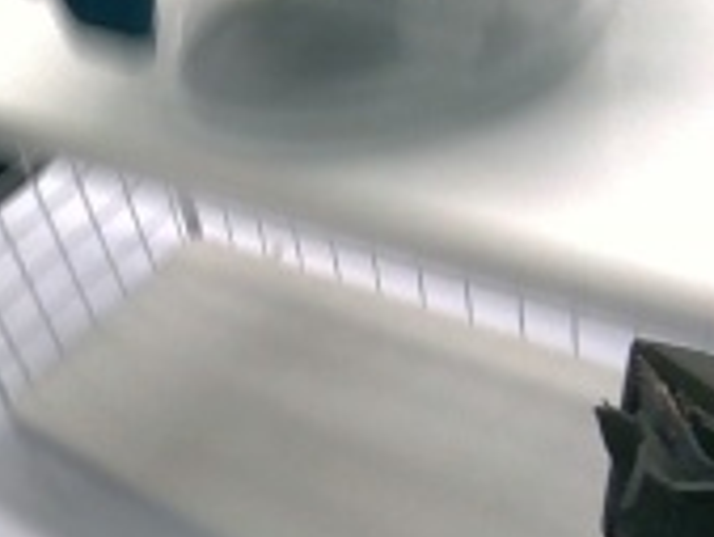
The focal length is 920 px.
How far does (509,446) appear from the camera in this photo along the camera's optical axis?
0.384m

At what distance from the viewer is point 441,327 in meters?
0.445

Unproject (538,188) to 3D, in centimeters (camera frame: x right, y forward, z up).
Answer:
(3.8, 21.5, 1.7)

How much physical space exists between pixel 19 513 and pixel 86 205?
22.2 cm

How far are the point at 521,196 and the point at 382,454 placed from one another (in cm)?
20.1

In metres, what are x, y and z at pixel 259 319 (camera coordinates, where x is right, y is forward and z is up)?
(-0.050, 0.466, -0.026)

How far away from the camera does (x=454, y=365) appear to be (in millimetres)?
424

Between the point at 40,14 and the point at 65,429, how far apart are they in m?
0.198

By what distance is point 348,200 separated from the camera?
0.221 m

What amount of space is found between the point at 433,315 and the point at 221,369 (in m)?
0.105

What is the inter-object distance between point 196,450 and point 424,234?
22.9cm

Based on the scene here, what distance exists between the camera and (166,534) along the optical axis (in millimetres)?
382

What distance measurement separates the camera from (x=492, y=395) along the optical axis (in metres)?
0.407

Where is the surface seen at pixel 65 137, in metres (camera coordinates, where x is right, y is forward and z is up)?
(-0.086, 0.265, 0.039)

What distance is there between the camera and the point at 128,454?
40.7cm

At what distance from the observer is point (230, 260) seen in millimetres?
509

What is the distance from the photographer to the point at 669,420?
0.089 m
